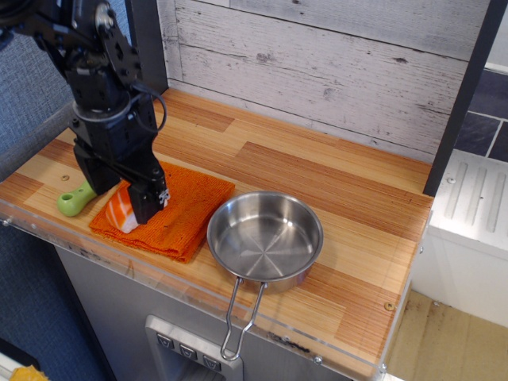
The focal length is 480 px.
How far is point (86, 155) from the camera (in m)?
0.399
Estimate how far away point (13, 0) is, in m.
0.212
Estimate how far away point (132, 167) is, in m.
0.365
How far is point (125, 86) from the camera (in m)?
0.329
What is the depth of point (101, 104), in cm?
33.2
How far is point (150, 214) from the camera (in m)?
0.408
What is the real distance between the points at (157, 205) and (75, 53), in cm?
14.0
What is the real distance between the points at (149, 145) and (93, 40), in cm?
11.2
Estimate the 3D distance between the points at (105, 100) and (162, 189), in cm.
8.1
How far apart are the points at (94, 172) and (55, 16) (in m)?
0.182
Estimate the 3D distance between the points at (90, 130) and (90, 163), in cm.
5.2
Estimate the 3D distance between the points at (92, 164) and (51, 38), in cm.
14.9
